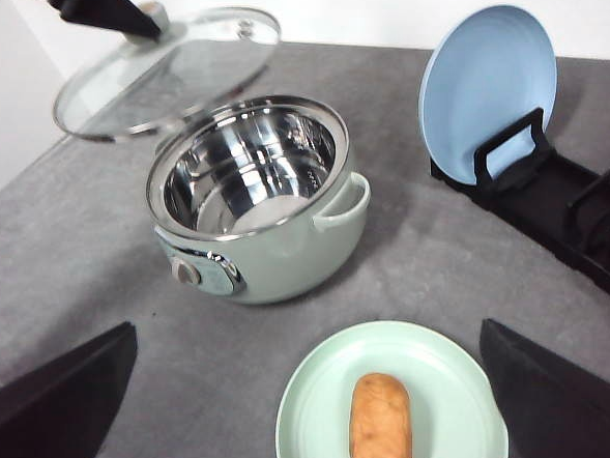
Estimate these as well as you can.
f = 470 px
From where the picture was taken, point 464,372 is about 437 millimetres away.
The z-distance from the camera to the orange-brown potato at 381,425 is 386 millimetres.
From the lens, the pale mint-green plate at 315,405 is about 455 millimetres away.
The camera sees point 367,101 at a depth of 777 millimetres.
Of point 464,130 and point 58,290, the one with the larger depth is point 58,290.
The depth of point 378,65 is 836 millimetres.
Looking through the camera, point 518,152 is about 584 millimetres away.
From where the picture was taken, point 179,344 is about 549 millimetres away.
